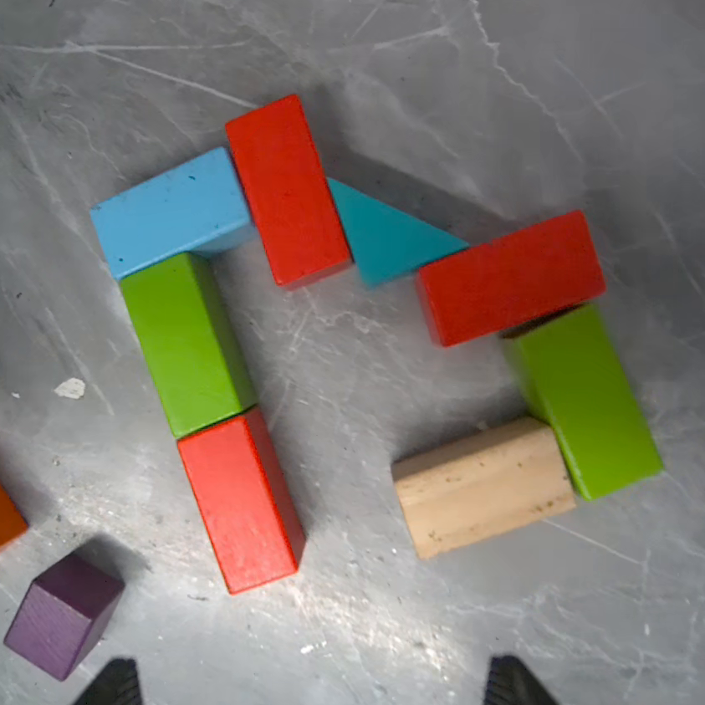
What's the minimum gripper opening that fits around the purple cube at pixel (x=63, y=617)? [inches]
1.3 inches.

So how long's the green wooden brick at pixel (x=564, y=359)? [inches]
2.4 inches.

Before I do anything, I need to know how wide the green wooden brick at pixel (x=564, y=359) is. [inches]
1.2 inches.

